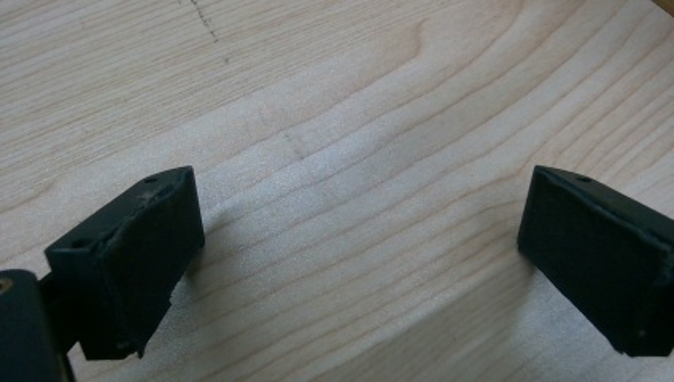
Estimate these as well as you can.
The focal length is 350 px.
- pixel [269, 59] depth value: 0.12 metres.
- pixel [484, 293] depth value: 0.09 metres.
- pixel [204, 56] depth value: 0.12 metres.
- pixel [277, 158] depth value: 0.11 metres.
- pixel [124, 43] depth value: 0.12 metres.
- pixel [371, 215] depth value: 0.10 metres.
